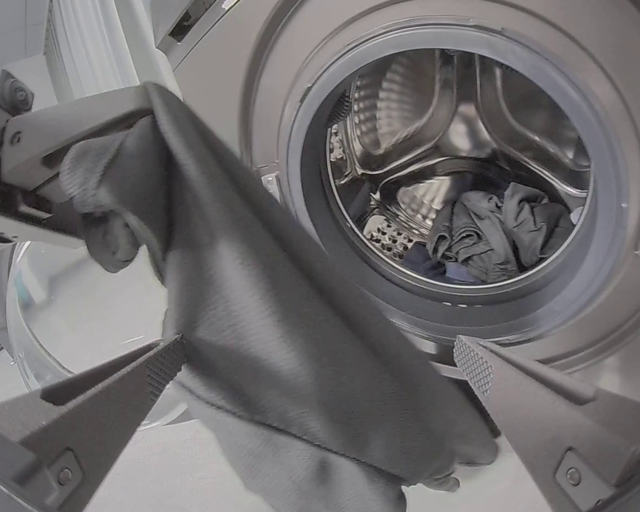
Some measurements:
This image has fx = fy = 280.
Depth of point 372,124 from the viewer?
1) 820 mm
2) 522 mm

2

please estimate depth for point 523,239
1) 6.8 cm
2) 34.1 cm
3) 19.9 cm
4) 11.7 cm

2

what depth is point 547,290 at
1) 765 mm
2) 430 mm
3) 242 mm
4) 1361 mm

3

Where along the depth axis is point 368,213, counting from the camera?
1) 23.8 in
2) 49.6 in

1

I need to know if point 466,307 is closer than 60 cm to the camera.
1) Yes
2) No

1

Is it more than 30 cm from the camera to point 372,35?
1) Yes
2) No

2

